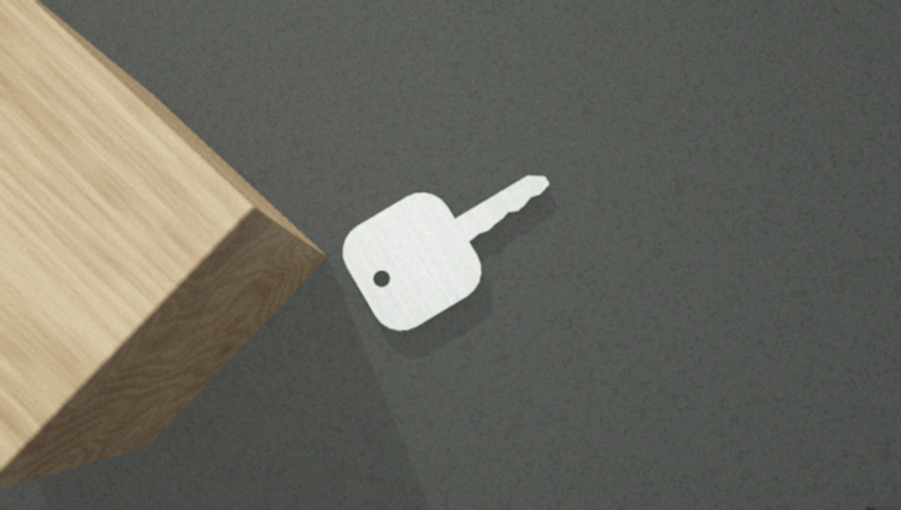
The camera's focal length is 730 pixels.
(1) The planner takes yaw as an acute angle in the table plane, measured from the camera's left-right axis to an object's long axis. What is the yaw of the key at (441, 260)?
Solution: 31°
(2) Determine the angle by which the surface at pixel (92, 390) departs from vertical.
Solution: 0°
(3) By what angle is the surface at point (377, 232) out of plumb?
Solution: 90°
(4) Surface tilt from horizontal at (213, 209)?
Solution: 0°
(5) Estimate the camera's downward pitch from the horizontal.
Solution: 82°
